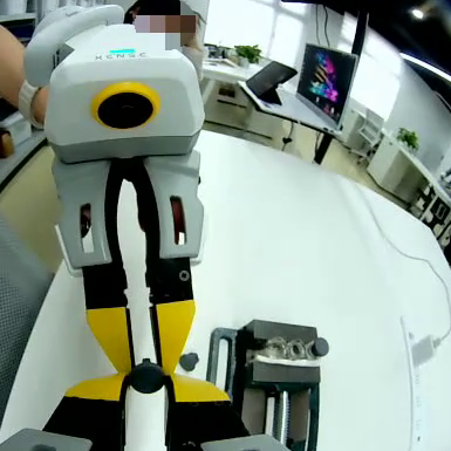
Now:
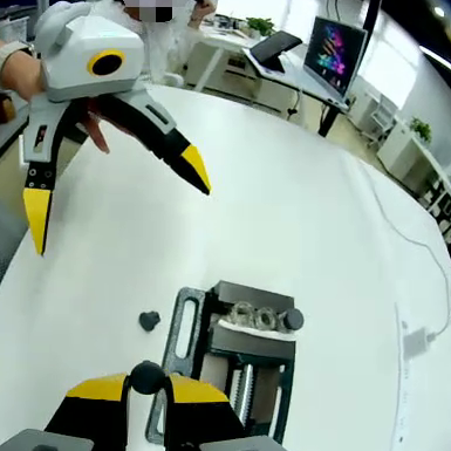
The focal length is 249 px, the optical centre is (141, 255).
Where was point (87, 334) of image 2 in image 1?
hidden
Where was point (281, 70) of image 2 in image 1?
[279, 103]
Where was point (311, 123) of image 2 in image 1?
[302, 149]
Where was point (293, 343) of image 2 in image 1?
[318, 368]
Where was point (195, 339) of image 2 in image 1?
[231, 373]
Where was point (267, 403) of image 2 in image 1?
[301, 423]
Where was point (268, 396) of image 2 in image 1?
[302, 417]
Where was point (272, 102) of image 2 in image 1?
[263, 130]
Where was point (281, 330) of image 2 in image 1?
[310, 358]
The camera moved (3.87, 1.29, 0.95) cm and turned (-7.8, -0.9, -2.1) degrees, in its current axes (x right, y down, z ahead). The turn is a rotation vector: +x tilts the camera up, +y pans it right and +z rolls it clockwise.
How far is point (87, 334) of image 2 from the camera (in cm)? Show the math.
Same point in image 1: hidden, so can't triangulate
Depth by eye ≈ 21.7 cm
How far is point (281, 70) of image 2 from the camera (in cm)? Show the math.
Same point in image 1: (279, 103)
Lens distortion: too large to triangulate
Depth by eye ≈ 44.4 cm
